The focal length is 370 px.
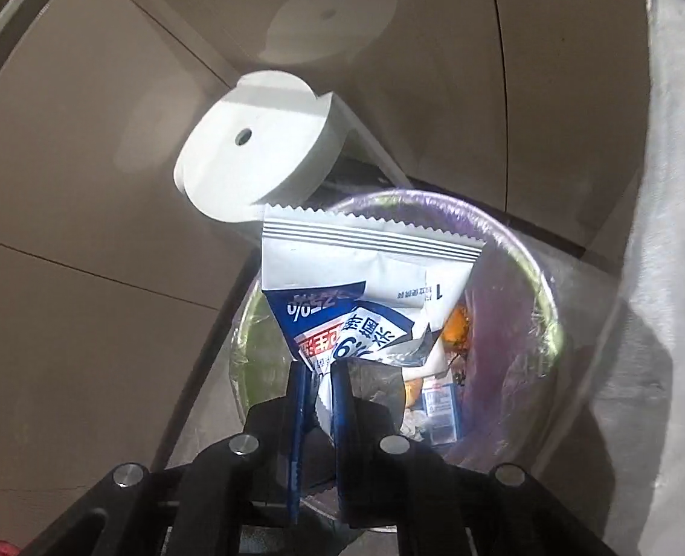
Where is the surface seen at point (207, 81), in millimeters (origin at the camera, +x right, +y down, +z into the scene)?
(-253, -379, 611)

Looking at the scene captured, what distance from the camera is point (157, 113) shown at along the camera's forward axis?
560 millimetres

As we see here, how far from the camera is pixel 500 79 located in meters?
0.361

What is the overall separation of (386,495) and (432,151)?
2.125 ft

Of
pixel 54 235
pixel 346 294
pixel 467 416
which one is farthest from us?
pixel 54 235

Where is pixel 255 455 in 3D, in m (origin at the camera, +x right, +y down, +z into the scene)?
(-0.018, 0.038, 0.072)

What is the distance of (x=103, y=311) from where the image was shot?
630 millimetres

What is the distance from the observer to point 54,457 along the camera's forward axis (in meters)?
0.605

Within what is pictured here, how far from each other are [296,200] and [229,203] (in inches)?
3.97

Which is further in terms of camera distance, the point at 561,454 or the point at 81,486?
the point at 81,486

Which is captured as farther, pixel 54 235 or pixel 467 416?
pixel 54 235

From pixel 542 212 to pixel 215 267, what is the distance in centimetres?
72.5

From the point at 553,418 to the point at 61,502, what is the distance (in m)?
1.105

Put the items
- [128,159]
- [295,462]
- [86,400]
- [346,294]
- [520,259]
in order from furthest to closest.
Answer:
[86,400] > [128,159] > [520,259] > [346,294] > [295,462]

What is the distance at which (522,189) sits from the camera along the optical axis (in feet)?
1.898

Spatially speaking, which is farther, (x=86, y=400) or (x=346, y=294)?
(x=86, y=400)

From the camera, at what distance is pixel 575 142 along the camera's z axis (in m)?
0.378

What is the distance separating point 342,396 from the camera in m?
0.096

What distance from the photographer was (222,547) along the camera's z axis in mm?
47

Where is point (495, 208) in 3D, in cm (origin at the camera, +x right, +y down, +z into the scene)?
(31.9, -14.3, 72.0)

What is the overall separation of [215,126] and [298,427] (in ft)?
2.075

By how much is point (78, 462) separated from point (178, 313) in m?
0.494

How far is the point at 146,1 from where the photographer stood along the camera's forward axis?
420 millimetres
